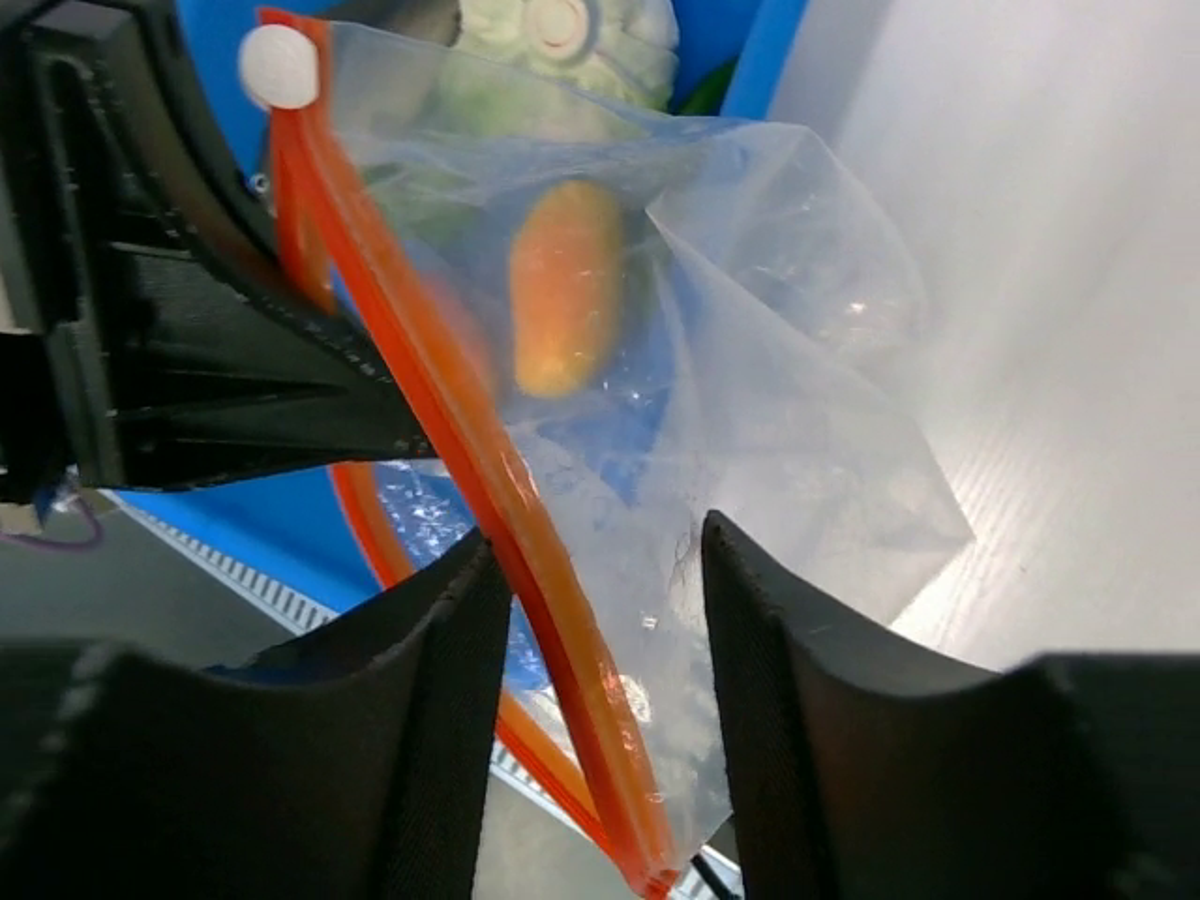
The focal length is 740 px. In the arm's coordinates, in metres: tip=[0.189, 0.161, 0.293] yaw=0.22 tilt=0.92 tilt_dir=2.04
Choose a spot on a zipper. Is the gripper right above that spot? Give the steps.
Zipper: at (479, 467)
Going straight down, the gripper lands at: (603, 518)
Offset right in the picture ≈ -0.015 m
Offset up in the picture ≈ 0.012 m
Picture right, in the arm's axes = (cos(yaw), sin(yaw)) = (cos(0.22), sin(0.22)) = (0.976, 0.218)
Picture up, in the arm's axes = (-sin(yaw), cos(yaw)) = (-0.218, 0.976)
Move = offset right × picture right + offset up × picture up = -0.015 × (0.976, 0.218) + 0.012 × (-0.218, 0.976) = (-0.017, 0.008) m
New position = tip + move = (0.189, 0.161) + (-0.017, 0.008) = (0.172, 0.169) m
Length of the move = √((-0.017)² + 0.008²) = 0.019 m
Lined up (within 0.02 m)? 0.019 < 0.02, so yes
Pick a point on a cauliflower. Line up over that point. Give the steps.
Cauliflower: at (563, 38)
Going straight down, the gripper lands at: (603, 518)
Offset right in the picture ≈ -0.086 m
Offset up in the picture ≈ 0.210 m
Picture right, in the arm's axes = (cos(yaw), sin(yaw)) = (cos(0.22), sin(0.22)) = (0.976, 0.218)
Picture up, in the arm's axes = (-sin(yaw), cos(yaw)) = (-0.218, 0.976)
Move = offset right × picture right + offset up × picture up = -0.086 × (0.976, 0.218) + 0.210 × (-0.218, 0.976) = (-0.130, 0.186) m
New position = tip + move = (0.189, 0.161) + (-0.130, 0.186) = (0.059, 0.347) m
Length of the move = √((-0.130)² + 0.186²) = 0.227 m
Lined up already (within 0.02 m)? 0.227 ≥ 0.02, so no
